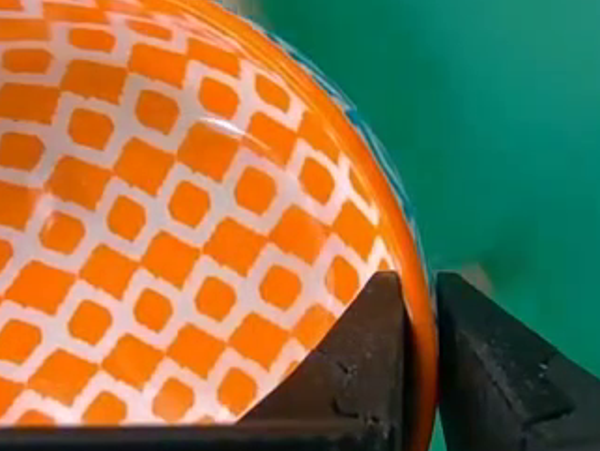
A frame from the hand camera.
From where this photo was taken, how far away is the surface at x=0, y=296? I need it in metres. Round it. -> Along the camera's viewing axis, the surface at x=0, y=296 is 0.16 metres out.
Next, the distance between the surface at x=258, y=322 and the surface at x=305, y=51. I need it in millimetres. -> As the crow flies, the surface at x=258, y=322 to the surface at x=305, y=51 is 286 millimetres.
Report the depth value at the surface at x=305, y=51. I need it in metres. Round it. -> The camera sees the surface at x=305, y=51 at a depth of 0.40 metres.
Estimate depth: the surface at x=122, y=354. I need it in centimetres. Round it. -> In camera coordinates, the surface at x=122, y=354 has a depth of 16 centimetres.
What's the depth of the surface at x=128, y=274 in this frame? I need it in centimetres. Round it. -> The depth of the surface at x=128, y=274 is 16 centimetres.
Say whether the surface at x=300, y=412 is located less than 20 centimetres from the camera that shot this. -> yes
